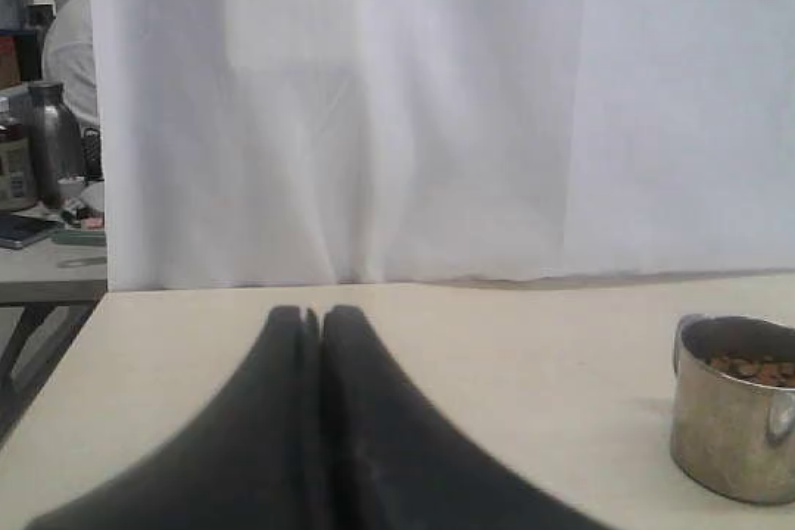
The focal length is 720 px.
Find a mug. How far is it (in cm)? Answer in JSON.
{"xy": [738, 408], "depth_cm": 40.1}
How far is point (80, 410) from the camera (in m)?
0.541
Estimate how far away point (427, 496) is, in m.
0.062
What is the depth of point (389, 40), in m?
0.640
